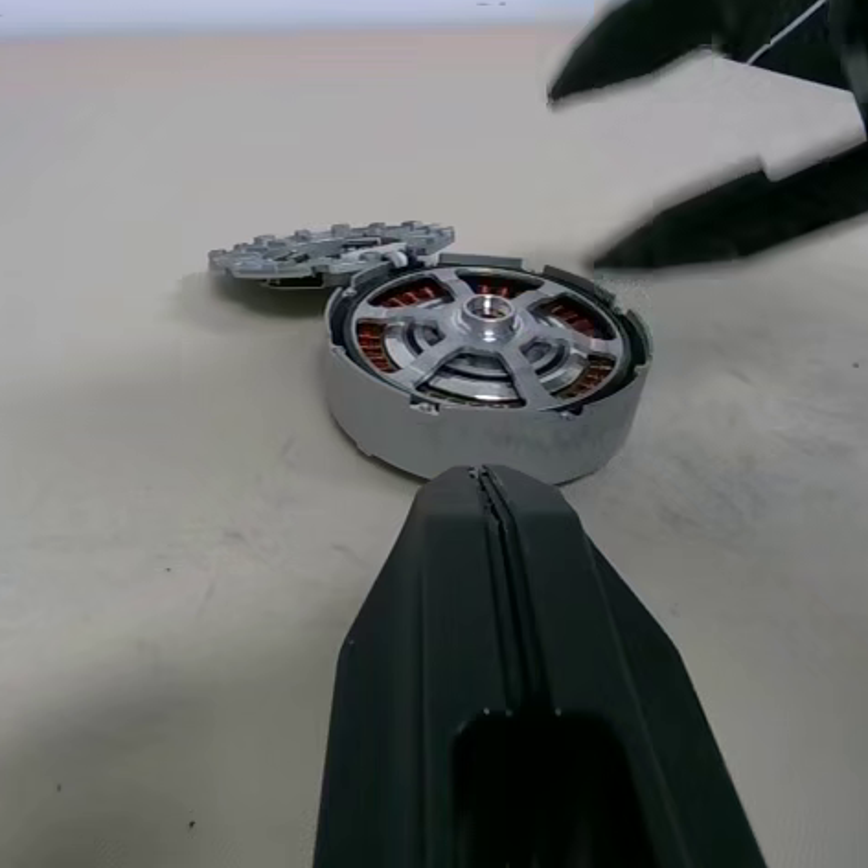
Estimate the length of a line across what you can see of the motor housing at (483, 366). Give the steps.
Real size ≈ 8.5 cm
Edge pixels: (327, 358), (646, 376)
Apparent size = √((646 - 327)² + (376 - 358)²) = 320 px
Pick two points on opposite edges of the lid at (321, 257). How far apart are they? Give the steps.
Real size ≈ 8.7 cm
Edge pixels: (216, 273), (453, 238)
Apparent size = √((453 - 216)² + (273 - 238)²) = 240 px
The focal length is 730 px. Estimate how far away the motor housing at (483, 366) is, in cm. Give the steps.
Distance = focal length × real size / apparent size = 730 × 8.5 / 320 = 19.4 cm
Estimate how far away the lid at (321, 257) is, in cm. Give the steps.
Distance = focal length × real size / apparent size = 730 × 8.7 / 240 = 26.5 cm
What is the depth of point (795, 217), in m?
0.17
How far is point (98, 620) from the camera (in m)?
0.15
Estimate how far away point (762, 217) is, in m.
0.18
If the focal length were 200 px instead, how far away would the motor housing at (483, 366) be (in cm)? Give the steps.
Distance = focal length × real size / apparent size = 200 × 8.5 / 320 = 5.3 cm
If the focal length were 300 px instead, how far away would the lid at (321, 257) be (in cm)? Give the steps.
Distance = focal length × real size / apparent size = 300 × 8.7 / 240 = 10.9 cm
